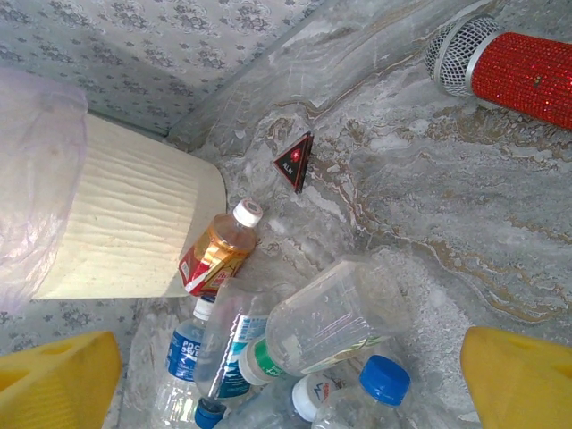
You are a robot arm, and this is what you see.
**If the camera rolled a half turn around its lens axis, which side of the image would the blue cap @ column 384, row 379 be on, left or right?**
left

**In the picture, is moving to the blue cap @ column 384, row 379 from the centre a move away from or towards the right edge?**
towards

